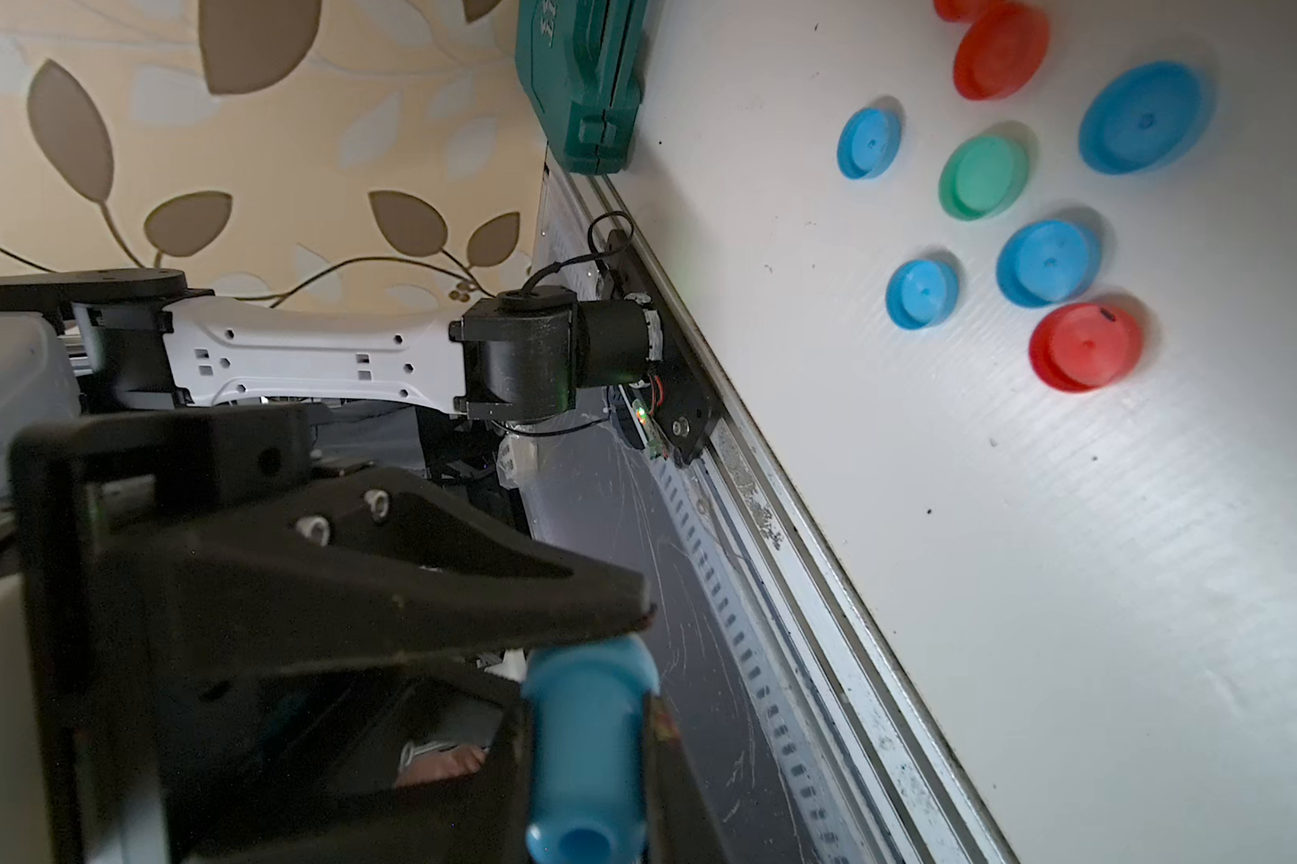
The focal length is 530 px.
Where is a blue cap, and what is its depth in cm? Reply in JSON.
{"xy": [1050, 256], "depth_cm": 16.8}
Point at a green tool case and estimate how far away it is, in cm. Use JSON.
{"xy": [582, 5], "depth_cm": 36.2}
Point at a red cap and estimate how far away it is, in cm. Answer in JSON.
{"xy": [1088, 338], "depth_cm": 16.2}
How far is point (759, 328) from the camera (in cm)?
29.7
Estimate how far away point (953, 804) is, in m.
0.226
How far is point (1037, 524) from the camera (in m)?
0.183
